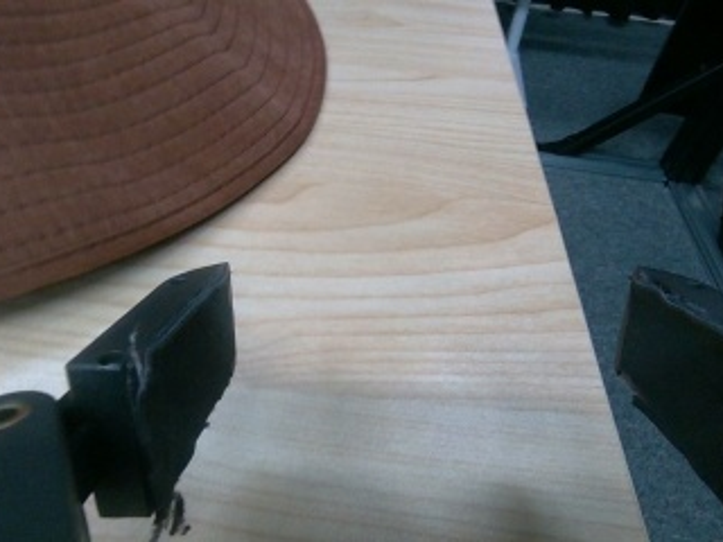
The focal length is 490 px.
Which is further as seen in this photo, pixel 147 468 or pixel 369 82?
pixel 369 82

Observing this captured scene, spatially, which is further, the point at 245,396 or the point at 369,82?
the point at 369,82

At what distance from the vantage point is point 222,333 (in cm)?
9.2

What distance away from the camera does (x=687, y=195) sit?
1198 millimetres

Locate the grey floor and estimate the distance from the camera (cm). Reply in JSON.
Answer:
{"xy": [622, 226], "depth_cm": 110.3}

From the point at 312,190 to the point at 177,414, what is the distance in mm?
122

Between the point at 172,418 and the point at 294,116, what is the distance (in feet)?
0.518

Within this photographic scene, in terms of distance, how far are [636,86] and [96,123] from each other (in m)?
1.822

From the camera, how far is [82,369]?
0.207 feet

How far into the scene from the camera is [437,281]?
15.8 centimetres

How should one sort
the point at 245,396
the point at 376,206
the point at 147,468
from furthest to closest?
the point at 376,206, the point at 245,396, the point at 147,468

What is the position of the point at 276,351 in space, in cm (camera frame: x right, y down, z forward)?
(-2.4, 2.2, 13.7)

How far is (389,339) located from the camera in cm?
14.2

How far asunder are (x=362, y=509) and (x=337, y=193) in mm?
111

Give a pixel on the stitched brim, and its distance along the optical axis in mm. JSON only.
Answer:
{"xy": [68, 136], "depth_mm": 146}

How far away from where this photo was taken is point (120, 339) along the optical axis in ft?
0.227

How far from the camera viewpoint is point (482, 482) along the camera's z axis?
0.382 feet

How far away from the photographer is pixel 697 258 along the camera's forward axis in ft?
3.447

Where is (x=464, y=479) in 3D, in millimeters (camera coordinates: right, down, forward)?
(25, 50, 117)
